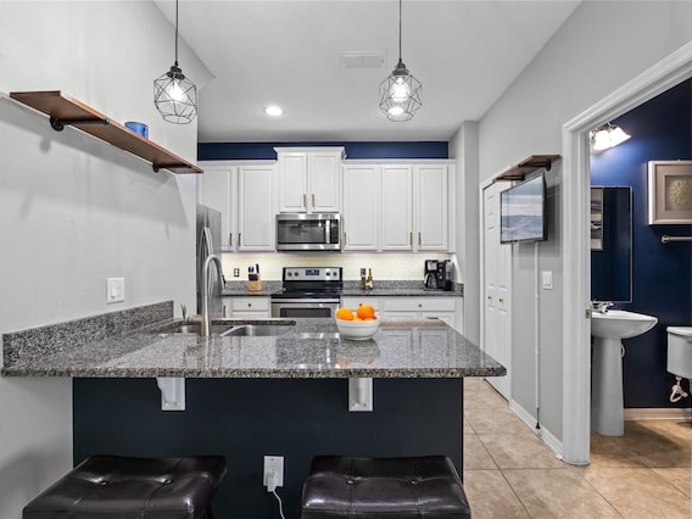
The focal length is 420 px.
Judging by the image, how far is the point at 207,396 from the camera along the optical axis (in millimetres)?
1699

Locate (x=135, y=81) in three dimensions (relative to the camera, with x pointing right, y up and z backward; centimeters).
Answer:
(-107, 91, -218)

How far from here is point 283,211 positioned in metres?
4.80

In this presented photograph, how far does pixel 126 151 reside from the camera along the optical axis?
6.68ft

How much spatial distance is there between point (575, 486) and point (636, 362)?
149 cm

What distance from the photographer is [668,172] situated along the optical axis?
10.5 ft

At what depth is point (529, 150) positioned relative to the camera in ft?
10.3

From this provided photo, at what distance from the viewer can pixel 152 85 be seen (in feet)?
7.64

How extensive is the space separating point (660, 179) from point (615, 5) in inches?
67.8

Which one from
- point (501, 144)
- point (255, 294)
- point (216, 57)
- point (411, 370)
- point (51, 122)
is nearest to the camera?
point (411, 370)

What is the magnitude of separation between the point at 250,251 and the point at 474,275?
2.51 meters

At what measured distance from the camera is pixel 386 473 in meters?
1.28

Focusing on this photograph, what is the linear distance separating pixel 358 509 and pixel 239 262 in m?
4.27

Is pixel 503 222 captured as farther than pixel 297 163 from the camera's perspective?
No

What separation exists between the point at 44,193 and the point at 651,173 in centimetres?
386

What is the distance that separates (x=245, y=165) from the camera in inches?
190

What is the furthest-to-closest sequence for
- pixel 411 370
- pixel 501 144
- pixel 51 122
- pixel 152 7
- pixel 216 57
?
1. pixel 501 144
2. pixel 216 57
3. pixel 152 7
4. pixel 51 122
5. pixel 411 370

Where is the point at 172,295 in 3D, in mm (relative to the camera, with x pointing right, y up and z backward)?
(-1034, -215, -2544)

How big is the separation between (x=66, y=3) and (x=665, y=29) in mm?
2427

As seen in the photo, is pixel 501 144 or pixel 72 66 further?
pixel 501 144

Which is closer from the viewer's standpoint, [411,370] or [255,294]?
[411,370]

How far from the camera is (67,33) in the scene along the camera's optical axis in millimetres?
1689

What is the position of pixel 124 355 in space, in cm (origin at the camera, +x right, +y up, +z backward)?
(-77, -33, -149)
